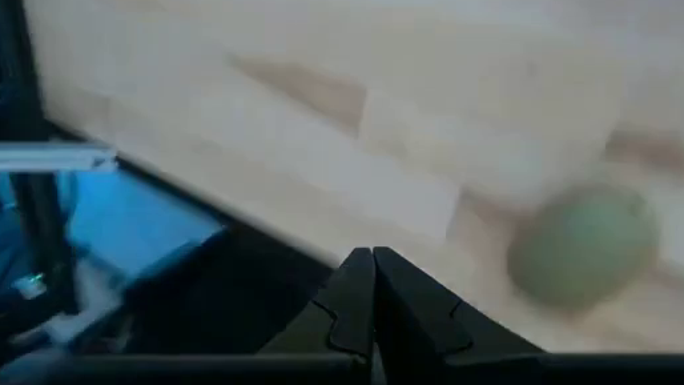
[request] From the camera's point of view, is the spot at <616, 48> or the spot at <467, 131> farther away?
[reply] the spot at <467, 131>
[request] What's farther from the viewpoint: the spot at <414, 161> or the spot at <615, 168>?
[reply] the spot at <414, 161>
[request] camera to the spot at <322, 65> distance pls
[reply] about 26.0 cm
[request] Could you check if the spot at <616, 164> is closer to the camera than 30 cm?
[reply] yes
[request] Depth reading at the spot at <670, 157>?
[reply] about 19.1 cm
